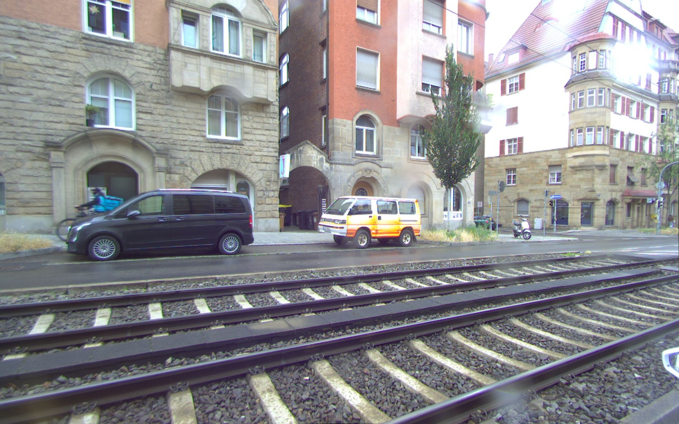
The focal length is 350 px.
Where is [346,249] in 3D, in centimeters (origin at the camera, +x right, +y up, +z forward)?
(17, -124, 1277)

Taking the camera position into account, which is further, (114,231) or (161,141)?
(161,141)

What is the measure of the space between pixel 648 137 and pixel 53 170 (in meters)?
50.6

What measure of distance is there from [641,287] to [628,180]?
121 feet

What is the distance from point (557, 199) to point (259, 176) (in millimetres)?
31360

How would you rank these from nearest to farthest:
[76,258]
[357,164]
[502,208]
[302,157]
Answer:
[76,258] → [302,157] → [357,164] → [502,208]

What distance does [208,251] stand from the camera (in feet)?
35.2

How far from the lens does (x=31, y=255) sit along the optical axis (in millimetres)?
9050

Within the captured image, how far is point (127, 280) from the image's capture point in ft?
30.5

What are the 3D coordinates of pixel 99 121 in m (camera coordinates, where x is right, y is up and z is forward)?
(-9.25, 3.40, 13.29)

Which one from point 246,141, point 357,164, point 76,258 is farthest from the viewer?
point 357,164

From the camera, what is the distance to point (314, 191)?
773 inches

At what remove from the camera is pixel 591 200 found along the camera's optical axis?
3276 centimetres

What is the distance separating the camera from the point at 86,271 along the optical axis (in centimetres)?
718

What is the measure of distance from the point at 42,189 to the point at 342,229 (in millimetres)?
10479

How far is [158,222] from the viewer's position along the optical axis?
31.5 ft

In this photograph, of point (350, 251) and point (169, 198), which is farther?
point (350, 251)

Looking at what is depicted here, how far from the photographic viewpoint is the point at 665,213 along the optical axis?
38.9 meters

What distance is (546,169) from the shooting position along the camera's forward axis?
1387 inches

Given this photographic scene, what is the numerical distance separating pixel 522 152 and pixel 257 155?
104 feet

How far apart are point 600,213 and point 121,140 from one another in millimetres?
38325

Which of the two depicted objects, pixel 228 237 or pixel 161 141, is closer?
pixel 228 237

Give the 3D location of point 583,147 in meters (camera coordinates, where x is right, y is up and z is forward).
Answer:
(22.04, 5.89, 31.79)
